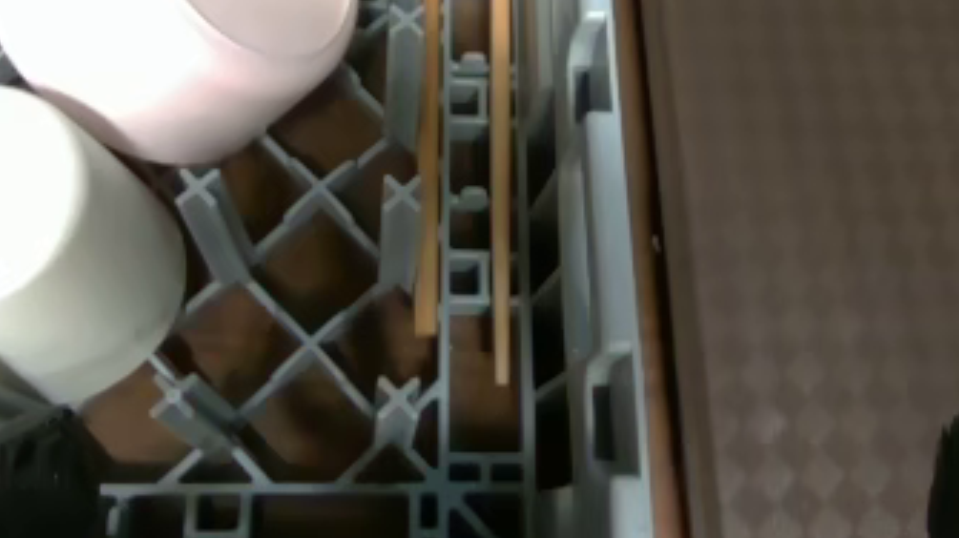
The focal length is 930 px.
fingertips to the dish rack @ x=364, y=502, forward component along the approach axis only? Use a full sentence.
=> The forward distance from the fingertips along the gripper's pointing direction to the dish rack @ x=364, y=502 is 144 mm.
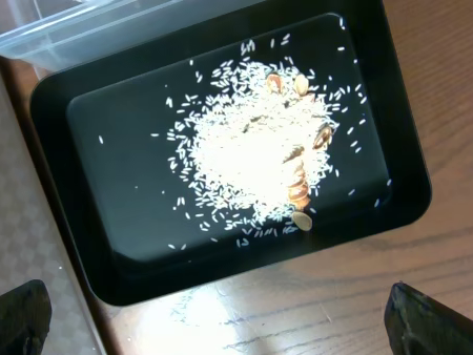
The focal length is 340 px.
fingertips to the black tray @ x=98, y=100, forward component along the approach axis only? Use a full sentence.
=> The forward distance from the fingertips along the gripper's pointing direction to the black tray @ x=98, y=100 is 226 mm.
